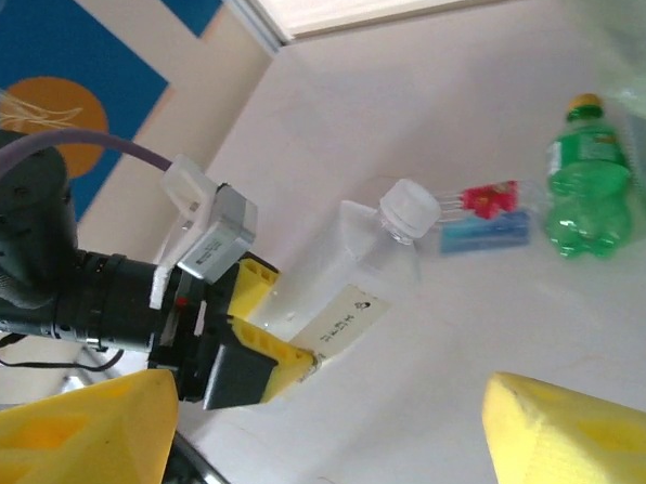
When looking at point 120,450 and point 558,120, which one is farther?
point 558,120

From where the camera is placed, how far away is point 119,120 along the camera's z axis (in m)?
0.75

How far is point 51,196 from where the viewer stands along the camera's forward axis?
7.79 inches

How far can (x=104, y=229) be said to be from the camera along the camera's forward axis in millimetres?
770

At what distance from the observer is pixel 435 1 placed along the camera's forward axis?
2.189 ft

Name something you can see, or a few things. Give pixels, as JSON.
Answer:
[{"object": "clear plastic bottle", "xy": [359, 266]}]

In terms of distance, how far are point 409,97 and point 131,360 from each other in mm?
592

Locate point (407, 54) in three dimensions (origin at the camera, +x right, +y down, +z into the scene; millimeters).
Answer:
(129, -288, 650)

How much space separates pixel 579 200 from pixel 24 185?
38.7 centimetres

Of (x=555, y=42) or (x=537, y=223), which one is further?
(x=555, y=42)

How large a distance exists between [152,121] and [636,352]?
31.26 inches

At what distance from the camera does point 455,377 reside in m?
0.39

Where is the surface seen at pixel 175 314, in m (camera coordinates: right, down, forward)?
(-0.086, 0.042, 0.248)

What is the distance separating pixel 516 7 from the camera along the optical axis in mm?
565

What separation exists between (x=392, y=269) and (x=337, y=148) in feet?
1.42

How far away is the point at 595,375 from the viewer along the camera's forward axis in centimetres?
33.2

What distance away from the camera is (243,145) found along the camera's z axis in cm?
80.1

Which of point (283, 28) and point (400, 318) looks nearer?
point (400, 318)
